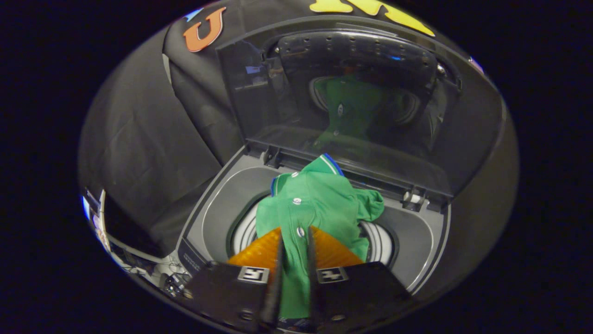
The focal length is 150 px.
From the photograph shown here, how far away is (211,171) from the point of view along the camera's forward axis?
905mm

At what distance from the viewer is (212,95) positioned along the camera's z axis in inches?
21.85

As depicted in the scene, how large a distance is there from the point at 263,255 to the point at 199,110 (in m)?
0.879

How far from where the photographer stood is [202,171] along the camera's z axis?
2.809 ft

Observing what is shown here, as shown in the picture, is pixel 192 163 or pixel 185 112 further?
pixel 192 163

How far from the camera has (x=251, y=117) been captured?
21.7 centimetres

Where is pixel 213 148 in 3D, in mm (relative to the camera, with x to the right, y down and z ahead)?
(-559, -147, 835)

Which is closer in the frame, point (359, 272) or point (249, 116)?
point (359, 272)

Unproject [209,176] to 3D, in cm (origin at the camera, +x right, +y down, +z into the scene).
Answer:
(-65.1, 6.4, 91.6)

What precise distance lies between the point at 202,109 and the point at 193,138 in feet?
0.672

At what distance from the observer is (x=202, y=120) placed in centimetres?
67.6

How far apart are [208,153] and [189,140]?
0.566 ft

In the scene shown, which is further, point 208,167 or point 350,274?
point 208,167

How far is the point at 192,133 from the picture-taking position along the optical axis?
66.9cm

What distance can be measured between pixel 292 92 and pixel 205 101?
0.728 metres

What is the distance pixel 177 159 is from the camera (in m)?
0.677

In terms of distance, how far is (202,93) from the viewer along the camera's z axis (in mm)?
551
